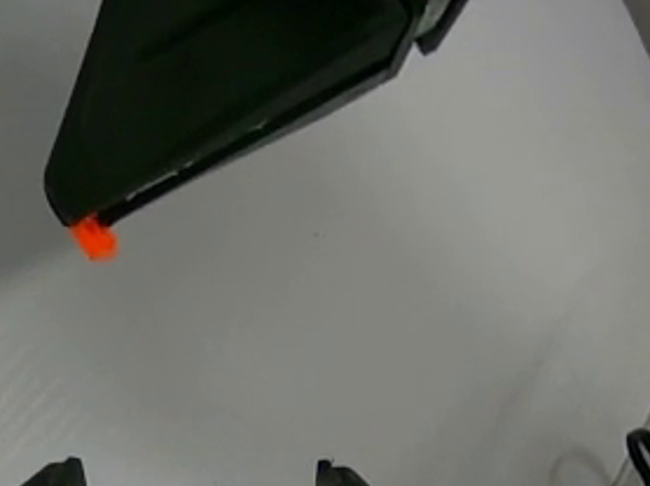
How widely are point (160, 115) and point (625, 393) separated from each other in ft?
1.388

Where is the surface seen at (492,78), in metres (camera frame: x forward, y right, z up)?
(0.508, 0.086, 0.085)

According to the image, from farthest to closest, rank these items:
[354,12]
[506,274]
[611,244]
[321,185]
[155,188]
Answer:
[611,244] > [506,274] > [321,185] > [155,188] > [354,12]

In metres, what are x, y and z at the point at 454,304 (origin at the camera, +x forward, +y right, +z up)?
(0.457, 0.063, -0.031)

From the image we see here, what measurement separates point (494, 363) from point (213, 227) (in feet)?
0.583

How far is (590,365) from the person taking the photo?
1.725ft

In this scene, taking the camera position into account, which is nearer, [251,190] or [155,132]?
[155,132]

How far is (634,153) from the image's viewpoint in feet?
1.953

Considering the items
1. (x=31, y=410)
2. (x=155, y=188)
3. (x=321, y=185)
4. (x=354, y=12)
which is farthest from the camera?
(x=321, y=185)

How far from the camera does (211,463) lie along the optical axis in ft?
1.131

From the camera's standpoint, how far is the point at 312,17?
19.5 centimetres

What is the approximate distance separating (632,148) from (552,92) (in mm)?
83

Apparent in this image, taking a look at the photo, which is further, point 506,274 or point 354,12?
point 506,274

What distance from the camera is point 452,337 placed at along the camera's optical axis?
0.451 metres

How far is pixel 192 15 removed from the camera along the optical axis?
0.647 ft

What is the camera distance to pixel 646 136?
0.608 metres

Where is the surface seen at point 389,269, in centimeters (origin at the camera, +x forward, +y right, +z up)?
(43.0, 2.9, -1.3)

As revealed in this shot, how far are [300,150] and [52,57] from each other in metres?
0.116

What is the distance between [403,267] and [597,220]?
17.0 centimetres

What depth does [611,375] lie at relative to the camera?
0.539m

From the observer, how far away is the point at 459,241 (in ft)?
1.534

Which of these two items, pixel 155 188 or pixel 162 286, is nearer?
pixel 155 188

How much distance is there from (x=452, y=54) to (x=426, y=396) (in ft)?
0.577
